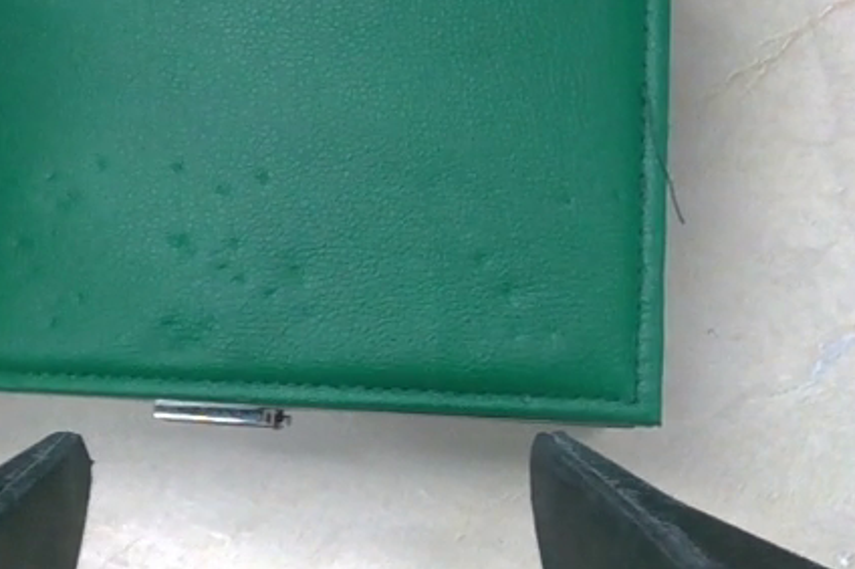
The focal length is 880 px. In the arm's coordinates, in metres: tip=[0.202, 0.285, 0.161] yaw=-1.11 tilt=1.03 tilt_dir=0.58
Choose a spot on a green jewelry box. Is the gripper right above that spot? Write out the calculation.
Green jewelry box: pixel (249, 164)
Going straight down, the gripper lands at: (400, 459)
Gap right in the picture: about -0.027 m
Gap up in the picture: about 0.072 m
Picture right, in the arm's axes = (cos(yaw), sin(yaw)) = (cos(-1.11), sin(-1.11)) = (0.445, -0.896)
Picture up, in the arm's axes = (-sin(yaw), cos(yaw)) = (0.896, 0.445)
Move = gap right * picture right + gap up * picture up = -0.027 * (0.445, -0.896) + 0.072 * (0.896, 0.445) = (0.052, 0.056) m
Goal = tip + move = (0.202, 0.285) + (0.052, 0.056) = (0.254, 0.341) m
Length of the move = sqrt(0.052^2 + 0.056^2) = 0.076 m
Lined up (within 0.02 m)? 0.076 >= 0.02, so no
